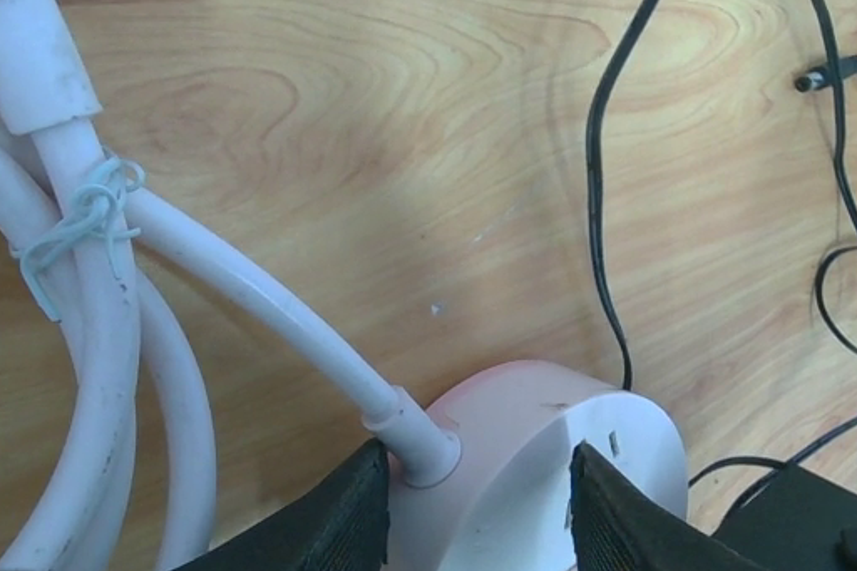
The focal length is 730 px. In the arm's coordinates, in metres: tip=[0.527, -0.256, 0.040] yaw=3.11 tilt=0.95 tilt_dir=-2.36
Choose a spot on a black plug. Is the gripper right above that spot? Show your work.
Black plug: pixel (817, 77)
Spot straight below the gripper: (479, 442)
Gap right in the picture ≈ 0.170 m
Gap up in the picture ≈ 0.088 m
Picture right, in the arm's axes = (cos(yaw), sin(yaw)) = (cos(3.11), sin(3.11)) = (-1.000, 0.032)
Picture up, in the arm's axes = (-sin(yaw), cos(yaw)) = (-0.032, -1.000)
Move = gap right × picture right + gap up × picture up = 0.170 × (-1.000, 0.032) + 0.088 × (-0.032, -1.000) = (-0.173, -0.083) m
Target = tip + move = (0.527, -0.256) + (-0.173, -0.083) = (0.354, -0.339) m
Distance to move = √((-0.173)² + (-0.083)²) = 0.192 m
Lined up (within 0.02 m)? 0.192 ≥ 0.02, so no
